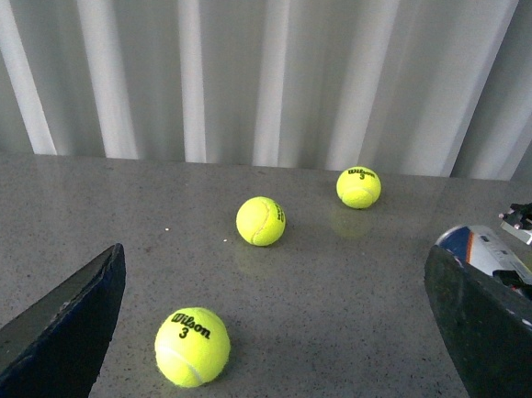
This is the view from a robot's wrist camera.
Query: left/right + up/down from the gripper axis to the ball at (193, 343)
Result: Move the gripper 1.8 inches left and 8.0 inches down.
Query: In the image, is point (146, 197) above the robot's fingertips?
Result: Yes.
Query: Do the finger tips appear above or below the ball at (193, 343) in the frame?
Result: The finger tips appear above the ball at (193, 343) in the frame.
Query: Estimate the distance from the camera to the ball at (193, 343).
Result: The depth is 12.1 inches.
